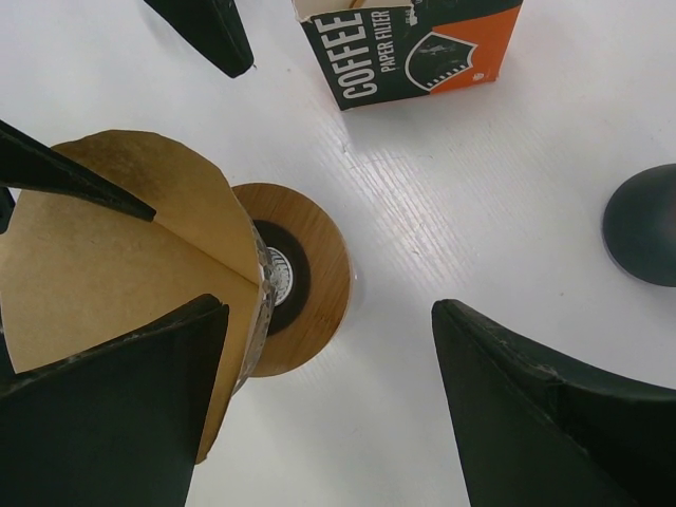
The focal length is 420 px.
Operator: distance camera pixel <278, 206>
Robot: about 21.4cm
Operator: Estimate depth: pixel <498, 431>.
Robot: about 9.2cm
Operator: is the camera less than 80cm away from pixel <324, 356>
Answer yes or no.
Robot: yes
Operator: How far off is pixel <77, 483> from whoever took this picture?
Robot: about 6.7cm
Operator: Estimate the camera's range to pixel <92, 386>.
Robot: about 6.9cm
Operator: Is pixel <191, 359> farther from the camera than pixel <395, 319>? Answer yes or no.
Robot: no
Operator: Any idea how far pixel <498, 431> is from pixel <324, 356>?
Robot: about 26.4cm
